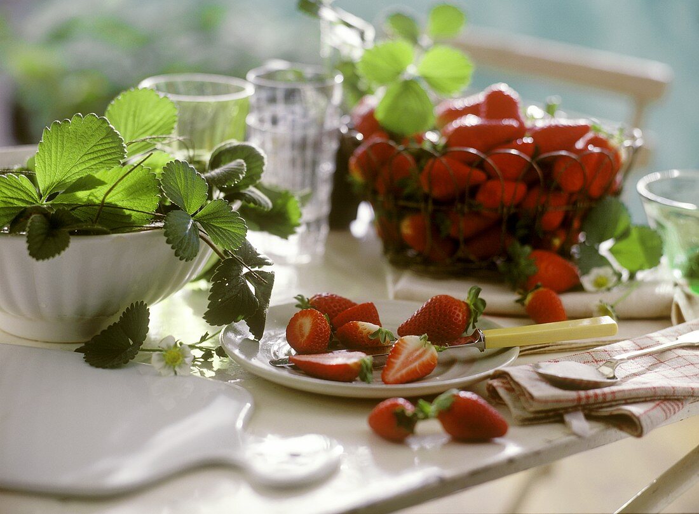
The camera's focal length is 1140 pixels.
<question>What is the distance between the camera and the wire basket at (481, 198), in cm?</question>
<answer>Roughly 80.1 centimetres from the viewpoint.</answer>
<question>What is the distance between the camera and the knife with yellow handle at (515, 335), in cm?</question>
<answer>Roughly 68.2 centimetres from the viewpoint.</answer>
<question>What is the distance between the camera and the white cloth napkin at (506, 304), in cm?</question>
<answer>Roughly 78.1 centimetres from the viewpoint.</answer>
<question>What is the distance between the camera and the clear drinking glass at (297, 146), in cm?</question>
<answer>Roughly 90.1 centimetres from the viewpoint.</answer>
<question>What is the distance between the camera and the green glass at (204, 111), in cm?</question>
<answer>Roughly 82.7 centimetres from the viewpoint.</answer>
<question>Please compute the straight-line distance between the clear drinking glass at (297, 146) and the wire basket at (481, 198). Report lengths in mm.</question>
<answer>The distance is about 173 millimetres.</answer>
